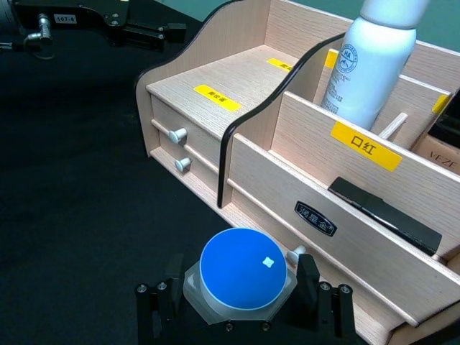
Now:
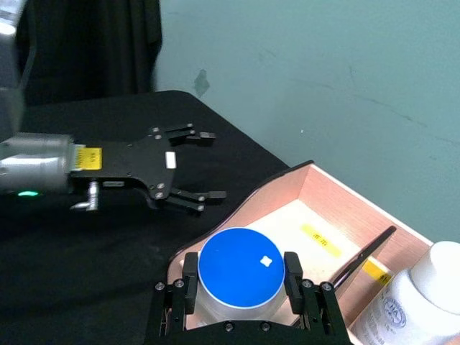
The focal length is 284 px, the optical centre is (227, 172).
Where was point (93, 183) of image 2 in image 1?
[42, 15]
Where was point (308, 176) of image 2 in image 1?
[271, 11]
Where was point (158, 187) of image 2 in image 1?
[113, 16]
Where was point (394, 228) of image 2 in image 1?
hidden
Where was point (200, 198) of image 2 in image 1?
[160, 28]
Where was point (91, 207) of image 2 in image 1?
[44, 35]
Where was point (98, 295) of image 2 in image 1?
[77, 150]
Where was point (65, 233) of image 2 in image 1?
[35, 111]
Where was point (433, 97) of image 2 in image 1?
out of view
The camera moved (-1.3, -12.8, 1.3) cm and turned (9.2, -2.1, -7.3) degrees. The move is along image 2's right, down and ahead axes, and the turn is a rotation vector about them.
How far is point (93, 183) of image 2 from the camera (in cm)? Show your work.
Same point in image 1: (42, 15)
Lens distortion: small
Without the rotation = (42, 15) rotated by (-9.2, 2.1, 7.3) degrees = (86, 54)
Disparity in y = 54 − 183 = -129 px
Pixels from centre = 54 − 172 = -118 px
Depth = (focal length × move down − pixels from centre × move ahead) ÷ disparity = (284 × (-12.8) − (-118) × 1.3) ÷ (-129) = (-3635.2 − (-153.4)) ÷ (-129) = -3481.8 ÷ (-129) = 27.0 cm
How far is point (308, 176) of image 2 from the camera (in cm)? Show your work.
Same point in image 1: (271, 11)
Lens distortion: small
Without the rotation = (271, 11) rotated by (-9.2, 2.1, 7.3) degrees = (294, 73)
Disparity in y = 73 − 176 = -103 px
Pixels from centre = 73 − 172 = -99 px
Depth = (focal length × move down − pixels from centre × move ahead) ÷ disparity = (284 × (-12.8) − (-99) × 1.3) ÷ (-103) = (-3635.2 − (-128.7)) ÷ (-103) = -3506.5 ÷ (-103) = 34.0 cm
